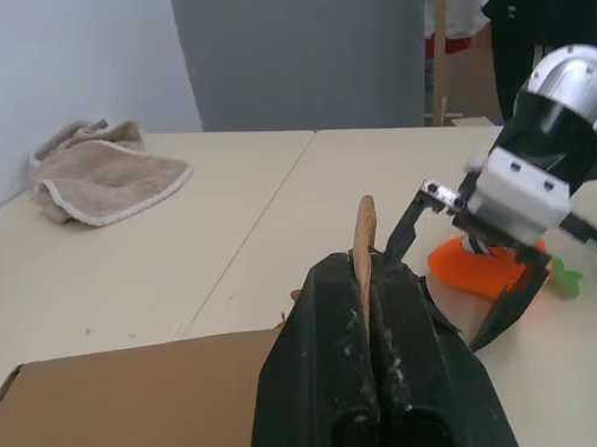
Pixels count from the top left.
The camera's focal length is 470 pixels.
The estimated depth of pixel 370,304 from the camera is 7.0 centimeters.
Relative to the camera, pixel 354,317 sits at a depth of 6.5 centimeters.
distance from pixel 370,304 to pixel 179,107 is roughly 95.2 centimeters
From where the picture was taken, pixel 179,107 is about 95.5 centimeters away.
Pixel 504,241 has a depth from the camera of 27.9 centimeters.
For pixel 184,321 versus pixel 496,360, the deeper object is pixel 184,321.
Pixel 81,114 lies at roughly 74.3 centimeters from the camera.
